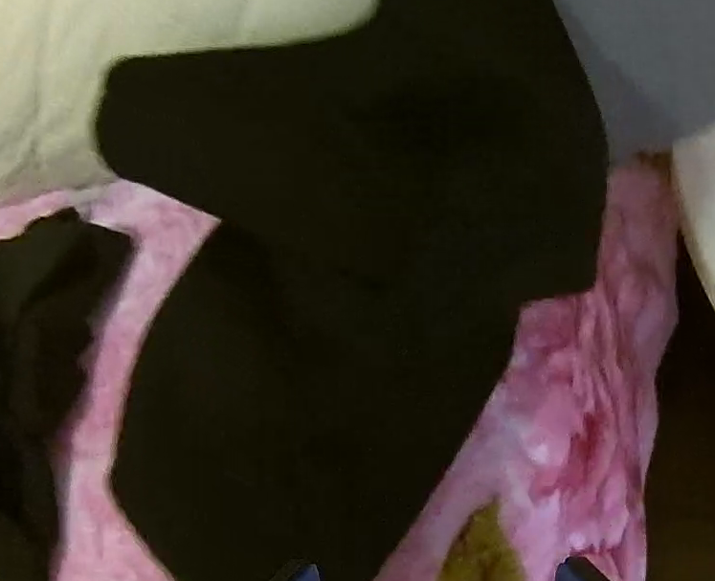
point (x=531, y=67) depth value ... 31 cm
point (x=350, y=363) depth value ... 34 cm
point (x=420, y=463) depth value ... 34 cm
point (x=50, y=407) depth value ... 48 cm
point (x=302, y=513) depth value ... 33 cm
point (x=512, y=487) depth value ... 34 cm
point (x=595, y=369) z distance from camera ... 38 cm
